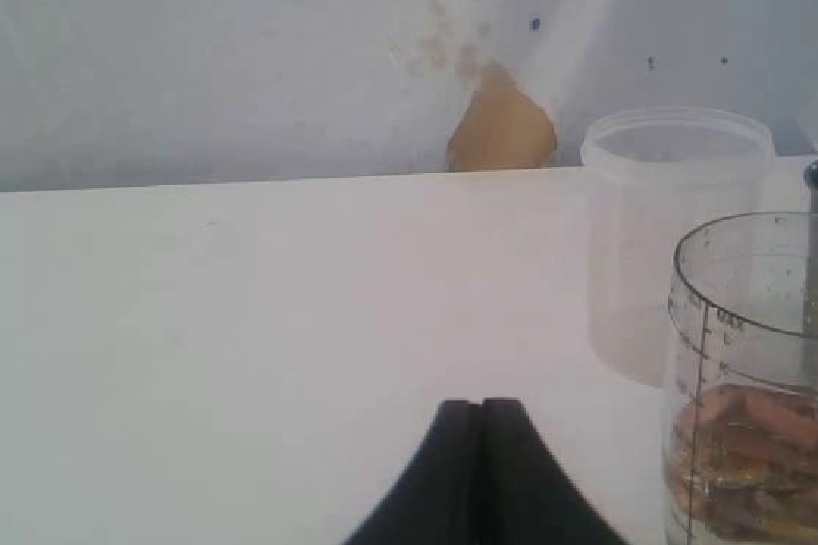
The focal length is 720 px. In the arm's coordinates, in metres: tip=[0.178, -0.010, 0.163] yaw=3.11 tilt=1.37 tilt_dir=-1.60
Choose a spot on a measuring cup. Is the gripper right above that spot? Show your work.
Measuring cup: at (784, 469)
Where the gripper would land: below the image
Offset right in the image ≈ 0.102 m
Offset up in the image ≈ 0.085 m
Image right, in the arm's axes = (cos(yaw), sin(yaw)) = (cos(3.11), sin(3.11)) = (-1.000, 0.032)
Image up, in the arm's axes = (-sin(yaw), cos(yaw)) = (-0.032, -1.000)
Move = offset right × image right + offset up × image up = 0.102 × (-1.000, 0.032) + 0.085 × (-0.032, -1.000) = (-0.105, -0.082) m
New position = tip + move = (0.178, -0.010) + (-0.105, -0.082) = (0.073, -0.092) m
Distance to move = √((-0.105)² + (-0.082)²) = 0.133 m
Lined up (within 0.02 m)? 0.133 ≥ 0.02, so no
